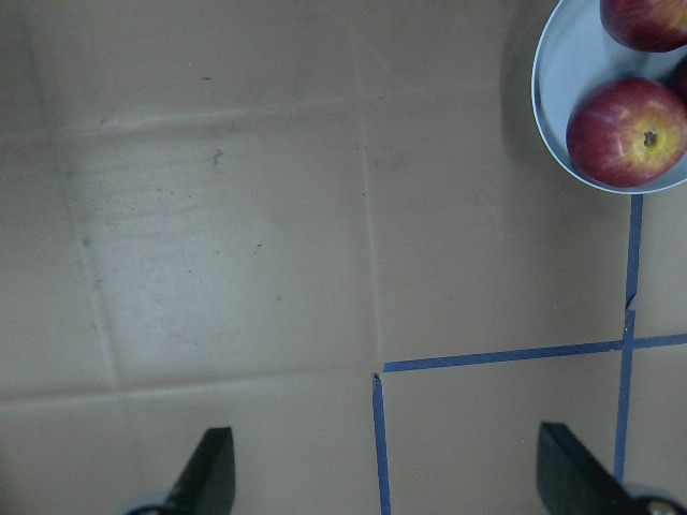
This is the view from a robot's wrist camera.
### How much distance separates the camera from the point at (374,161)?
0.416 m.

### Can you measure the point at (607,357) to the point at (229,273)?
0.362 m.

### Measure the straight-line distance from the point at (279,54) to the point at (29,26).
0.194 m.

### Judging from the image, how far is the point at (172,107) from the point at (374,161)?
0.170 m.

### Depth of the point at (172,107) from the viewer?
0.401 m.

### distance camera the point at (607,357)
0.470 m.

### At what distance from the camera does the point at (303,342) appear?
0.459 m.

